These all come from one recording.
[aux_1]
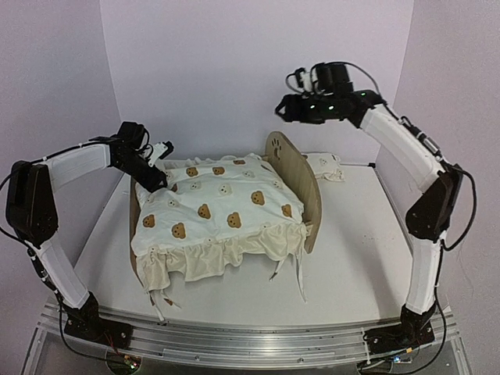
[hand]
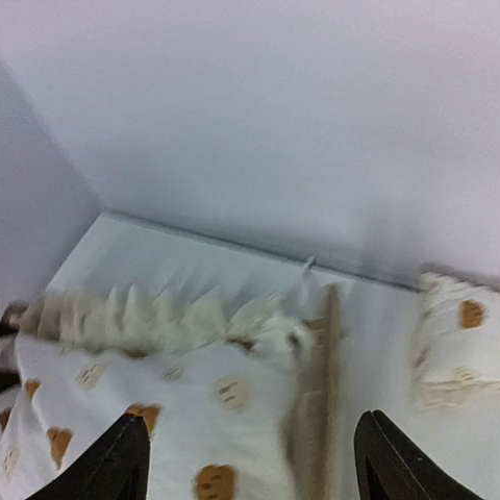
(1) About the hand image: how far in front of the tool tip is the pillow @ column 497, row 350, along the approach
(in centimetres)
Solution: 18.9 cm
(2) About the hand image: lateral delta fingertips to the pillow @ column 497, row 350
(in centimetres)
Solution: Right 28.5 cm
